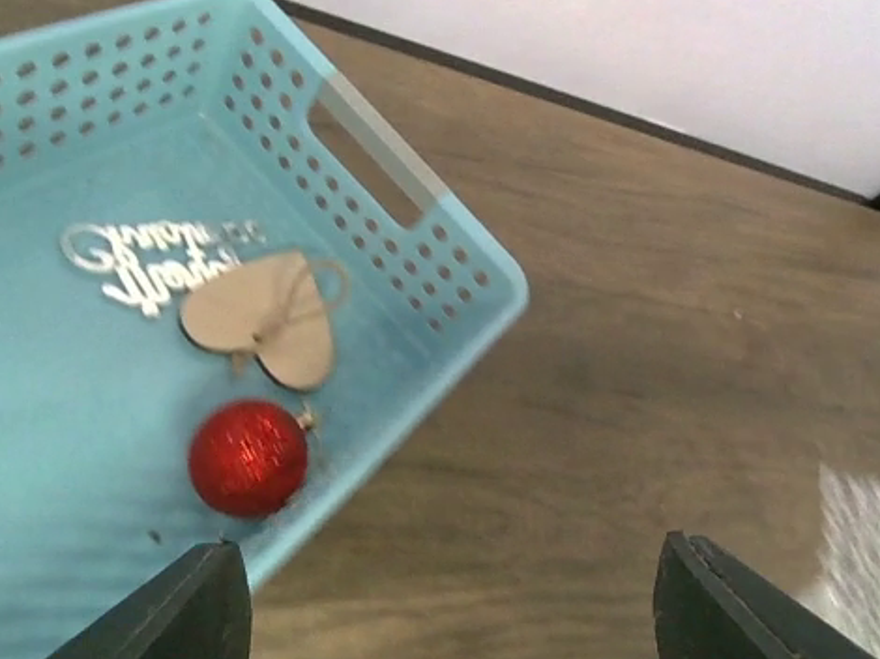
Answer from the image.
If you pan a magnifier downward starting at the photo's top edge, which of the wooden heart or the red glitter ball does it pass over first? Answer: the wooden heart
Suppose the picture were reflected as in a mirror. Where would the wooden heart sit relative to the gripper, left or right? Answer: right
